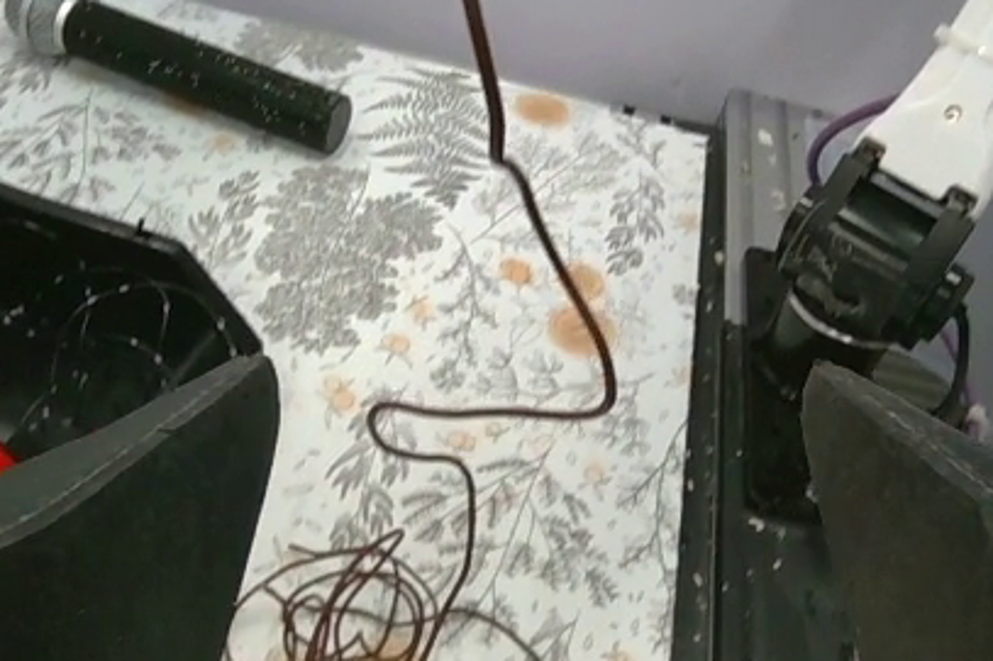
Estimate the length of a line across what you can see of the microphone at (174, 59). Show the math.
Actual span ≈ 22.6 cm
Opposite edges: (8, 0), (346, 120)
Span in pixels = √((346 − 8)² + (120 − 0)²) = 359 px
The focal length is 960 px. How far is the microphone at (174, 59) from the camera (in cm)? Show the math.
Depth = focal length × actual span ÷ span in pixels = 960 × 22.6 ÷ 359 = 60.4 cm
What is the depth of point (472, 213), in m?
0.597
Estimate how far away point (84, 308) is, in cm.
43.5
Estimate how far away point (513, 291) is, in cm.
55.4
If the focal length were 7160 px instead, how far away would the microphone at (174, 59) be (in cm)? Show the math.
Depth = focal length × actual span ÷ span in pixels = 7160 × 22.6 ÷ 359 = 450.7 cm
